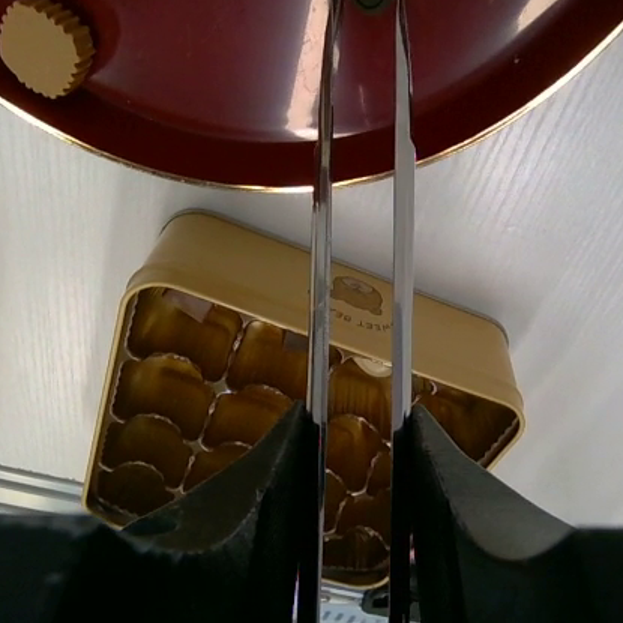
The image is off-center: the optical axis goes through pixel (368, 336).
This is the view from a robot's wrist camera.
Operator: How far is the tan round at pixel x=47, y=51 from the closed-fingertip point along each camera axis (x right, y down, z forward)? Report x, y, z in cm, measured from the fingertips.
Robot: (-10.8, -11.7, 5.2)
